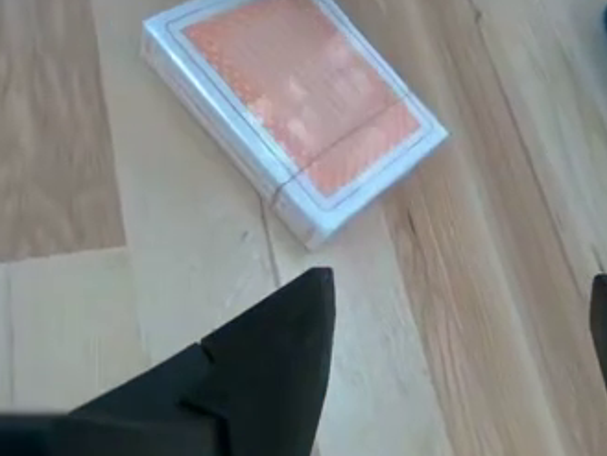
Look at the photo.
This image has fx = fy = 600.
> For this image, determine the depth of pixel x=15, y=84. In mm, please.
202 mm
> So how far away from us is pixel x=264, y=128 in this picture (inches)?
7.9 in
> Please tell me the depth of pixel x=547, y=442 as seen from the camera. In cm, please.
20.7 cm
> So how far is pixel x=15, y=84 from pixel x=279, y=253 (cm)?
9.7 cm
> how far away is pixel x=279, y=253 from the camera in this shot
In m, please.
0.205 m
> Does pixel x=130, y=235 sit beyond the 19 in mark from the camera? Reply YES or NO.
NO
